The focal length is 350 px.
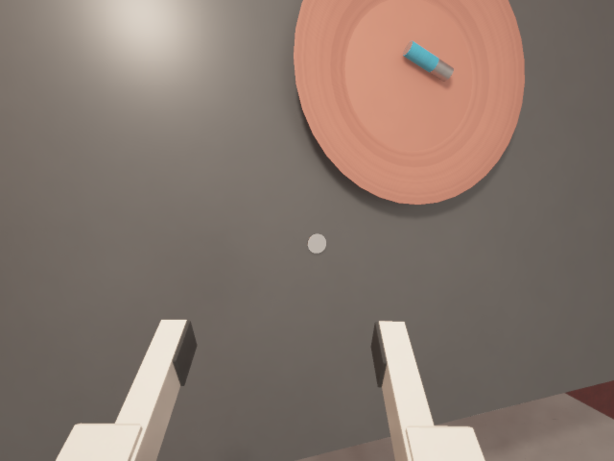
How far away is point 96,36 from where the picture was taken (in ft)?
0.855

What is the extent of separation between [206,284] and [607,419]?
1.062 meters

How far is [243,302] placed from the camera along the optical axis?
1.026 ft

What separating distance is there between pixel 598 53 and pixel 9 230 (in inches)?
24.27

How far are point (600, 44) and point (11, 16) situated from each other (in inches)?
22.76

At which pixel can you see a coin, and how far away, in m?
(317, 243), 0.326 m

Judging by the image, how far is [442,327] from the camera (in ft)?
1.251

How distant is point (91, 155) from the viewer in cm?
26.7

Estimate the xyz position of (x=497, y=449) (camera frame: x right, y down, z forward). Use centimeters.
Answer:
(41.0, 47.2, 75.4)

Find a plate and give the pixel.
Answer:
[401,102]

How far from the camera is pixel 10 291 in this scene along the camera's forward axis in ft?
0.852

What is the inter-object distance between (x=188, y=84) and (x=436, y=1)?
24.8 cm

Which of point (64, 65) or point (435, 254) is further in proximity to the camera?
point (435, 254)

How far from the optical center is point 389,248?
0.352 meters

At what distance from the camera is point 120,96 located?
10.59 inches

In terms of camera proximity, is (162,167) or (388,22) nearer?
(162,167)

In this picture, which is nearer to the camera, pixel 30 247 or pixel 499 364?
pixel 30 247

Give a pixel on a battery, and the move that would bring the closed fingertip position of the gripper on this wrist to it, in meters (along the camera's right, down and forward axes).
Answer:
(428, 60), offset (0.123, -0.202, 0.175)

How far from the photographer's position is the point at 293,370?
33.3 cm

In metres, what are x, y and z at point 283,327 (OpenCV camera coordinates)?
(-0.022, 0.091, 0.326)
